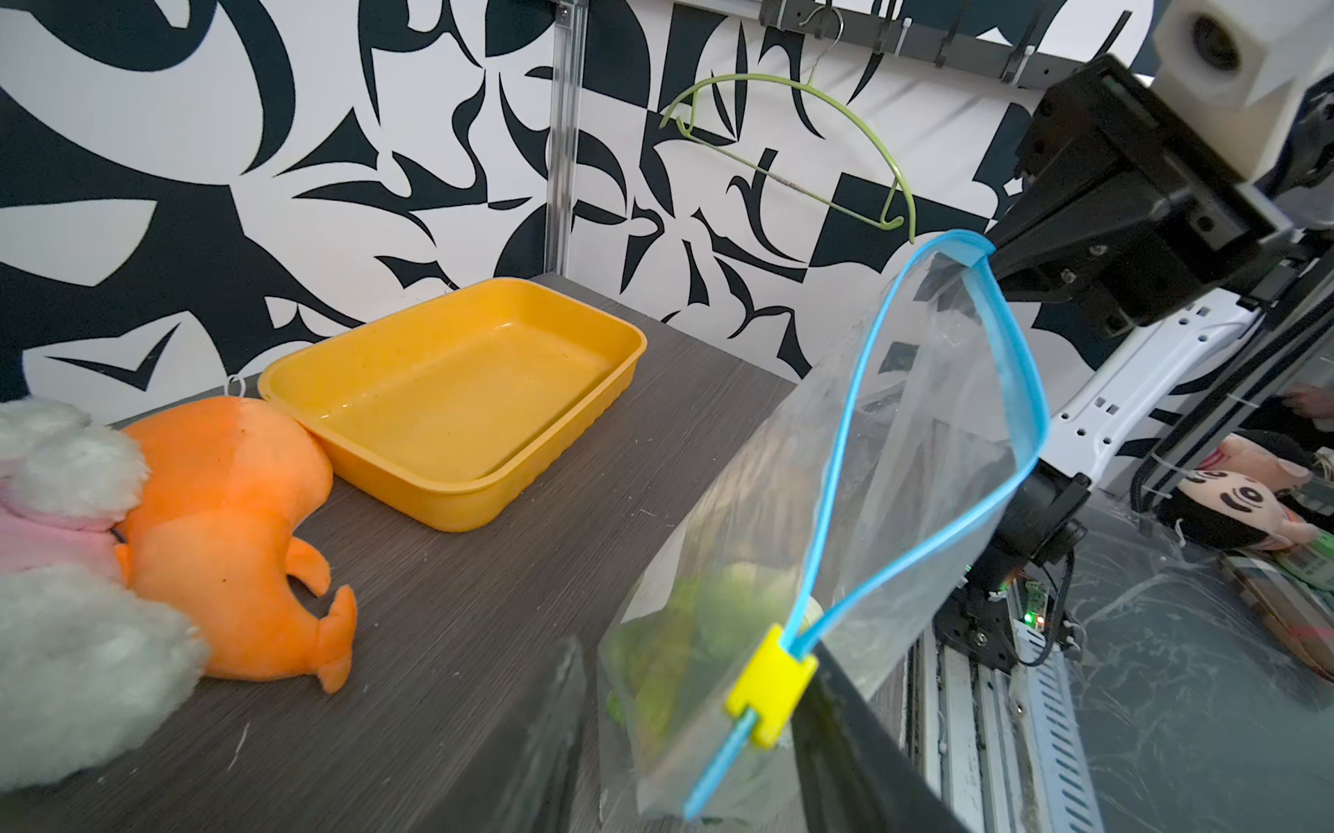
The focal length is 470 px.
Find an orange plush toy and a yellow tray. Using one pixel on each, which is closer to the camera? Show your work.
Orange plush toy: pixel (243, 475), depth ≈ 30.8 cm
Yellow tray: pixel (442, 400), depth ≈ 52.3 cm
Compare the depths: 30.8 < 52.3
Closer: orange plush toy
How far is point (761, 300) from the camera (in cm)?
80.1
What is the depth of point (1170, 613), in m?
0.521
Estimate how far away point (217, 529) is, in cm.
28.8
